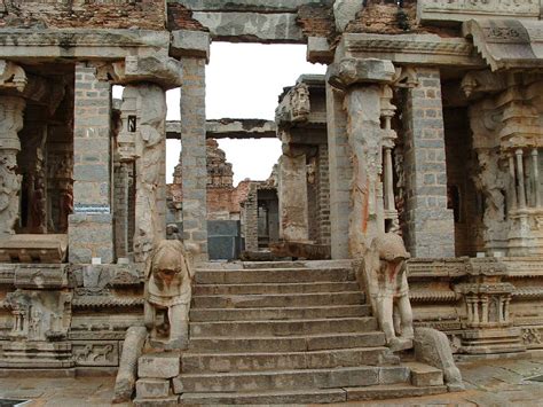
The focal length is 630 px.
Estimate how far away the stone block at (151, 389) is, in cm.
589.1
